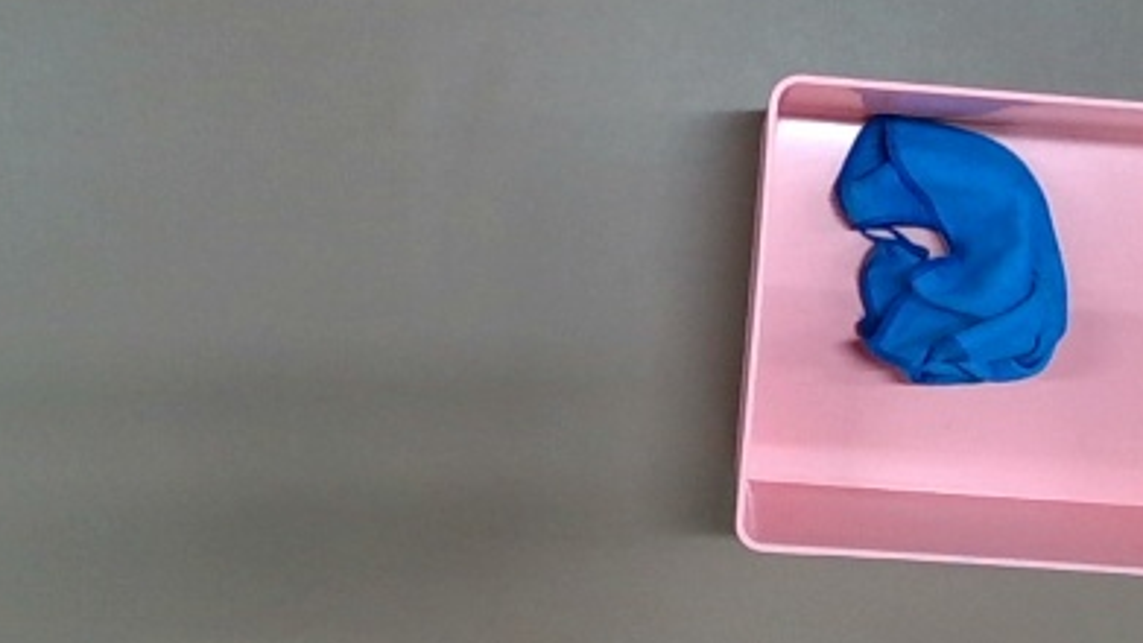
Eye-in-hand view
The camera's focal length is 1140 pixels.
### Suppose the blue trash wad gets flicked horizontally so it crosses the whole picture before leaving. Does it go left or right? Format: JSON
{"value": "left"}

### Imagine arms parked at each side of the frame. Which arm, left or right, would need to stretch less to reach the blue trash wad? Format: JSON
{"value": "right"}

